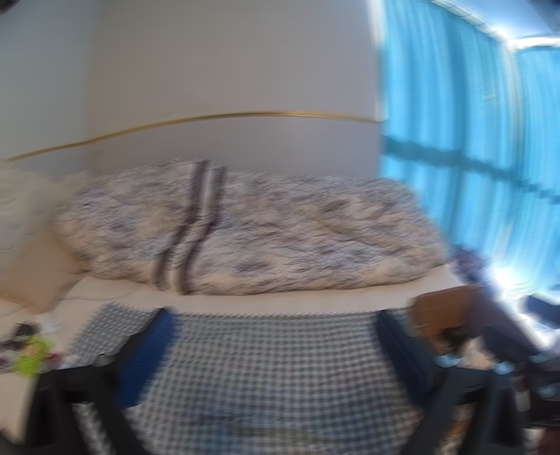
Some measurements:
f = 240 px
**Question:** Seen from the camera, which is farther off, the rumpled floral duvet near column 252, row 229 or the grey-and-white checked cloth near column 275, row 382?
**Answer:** The rumpled floral duvet

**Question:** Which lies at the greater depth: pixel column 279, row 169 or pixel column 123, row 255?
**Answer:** Pixel column 279, row 169

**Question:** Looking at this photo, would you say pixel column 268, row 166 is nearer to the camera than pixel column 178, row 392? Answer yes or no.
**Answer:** No

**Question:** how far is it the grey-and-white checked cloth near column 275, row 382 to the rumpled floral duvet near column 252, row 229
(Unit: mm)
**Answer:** 631 millimeters

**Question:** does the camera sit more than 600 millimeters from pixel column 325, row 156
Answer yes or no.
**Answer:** Yes

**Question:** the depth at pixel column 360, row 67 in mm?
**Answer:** 1162 millimeters

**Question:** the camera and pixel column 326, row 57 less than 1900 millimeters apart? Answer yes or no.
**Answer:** Yes

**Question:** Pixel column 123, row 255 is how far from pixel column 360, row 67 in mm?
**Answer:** 1578 millimeters

